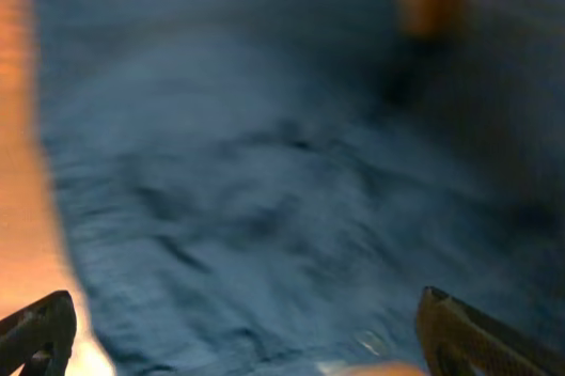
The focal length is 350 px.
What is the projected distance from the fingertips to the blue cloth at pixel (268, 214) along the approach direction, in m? 0.184
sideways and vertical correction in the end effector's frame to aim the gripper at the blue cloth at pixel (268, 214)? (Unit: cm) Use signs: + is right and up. (+2.0, -6.7)
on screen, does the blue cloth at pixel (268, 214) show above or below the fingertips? above
